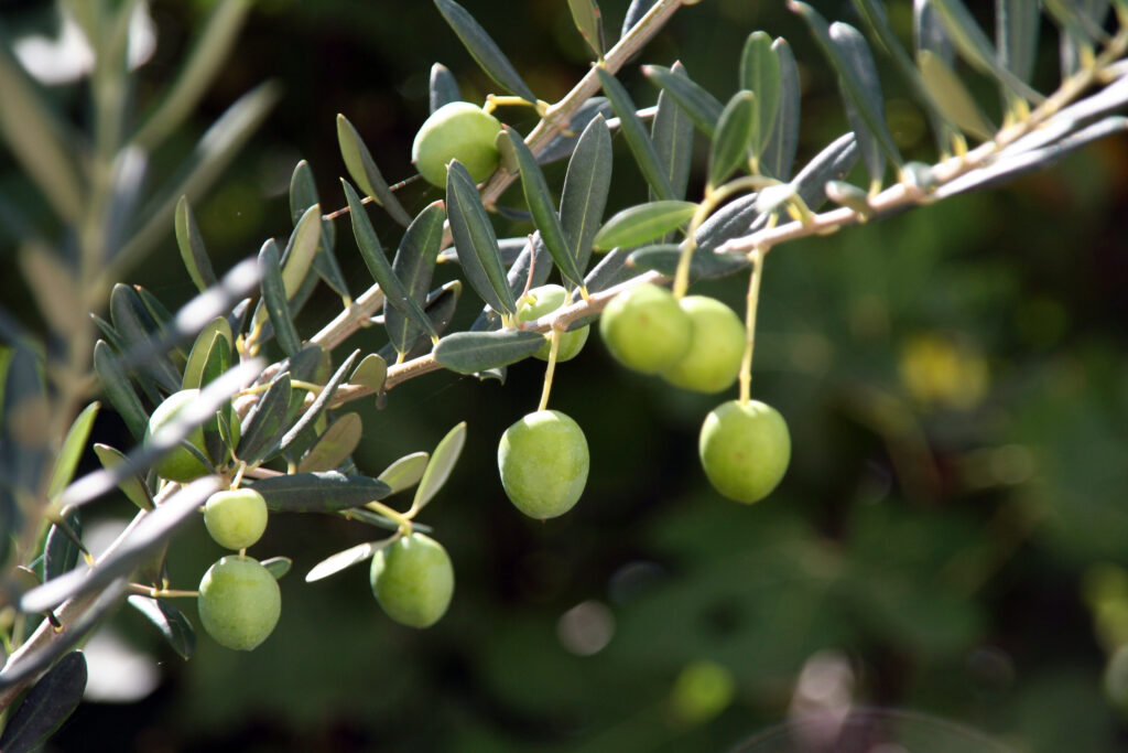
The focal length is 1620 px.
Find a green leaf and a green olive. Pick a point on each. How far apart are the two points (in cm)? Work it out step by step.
Green leaf: at (544, 210), depth ~ 34.6 cm
Green olive: at (544, 464), depth ~ 36.3 cm
Difference across the image ~ 5.5 cm
Depth difference = 36.3 - 34.6 = 1.7 cm
Distance = sqrt(difference across the image**2 + depth difference**2) = sqrt(5.5**2 + 1.7**2) = 5.8 cm
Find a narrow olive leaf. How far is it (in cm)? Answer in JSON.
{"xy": [126, 551], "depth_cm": 26.1}
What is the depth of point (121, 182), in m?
0.246
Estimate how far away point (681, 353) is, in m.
0.314
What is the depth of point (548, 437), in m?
0.363
